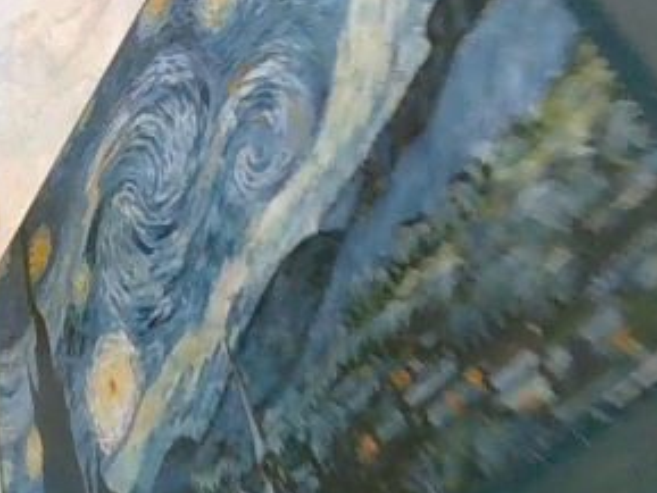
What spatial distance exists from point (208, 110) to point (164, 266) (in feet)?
0.10

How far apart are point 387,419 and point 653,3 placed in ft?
0.21

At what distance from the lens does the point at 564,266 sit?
0.09 meters

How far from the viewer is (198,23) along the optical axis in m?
0.17

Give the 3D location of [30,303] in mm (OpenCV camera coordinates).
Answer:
(-71, 14, 213)

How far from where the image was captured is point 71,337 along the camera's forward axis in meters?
0.19

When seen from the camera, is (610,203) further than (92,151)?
No

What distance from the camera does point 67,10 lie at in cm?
45.0

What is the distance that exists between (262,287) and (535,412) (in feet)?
0.18

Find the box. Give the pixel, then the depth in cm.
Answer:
[360, 239], 11.9 cm

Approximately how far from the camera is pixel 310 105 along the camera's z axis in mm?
133

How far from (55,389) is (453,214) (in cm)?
11.9

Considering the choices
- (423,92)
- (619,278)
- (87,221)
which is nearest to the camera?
(619,278)

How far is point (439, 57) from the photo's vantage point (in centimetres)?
11.3

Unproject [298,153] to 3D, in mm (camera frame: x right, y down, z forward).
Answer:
(-4, -14, 134)

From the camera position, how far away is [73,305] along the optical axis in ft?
0.63

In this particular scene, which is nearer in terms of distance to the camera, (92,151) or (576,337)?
(576,337)

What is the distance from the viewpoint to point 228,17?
6.18 inches
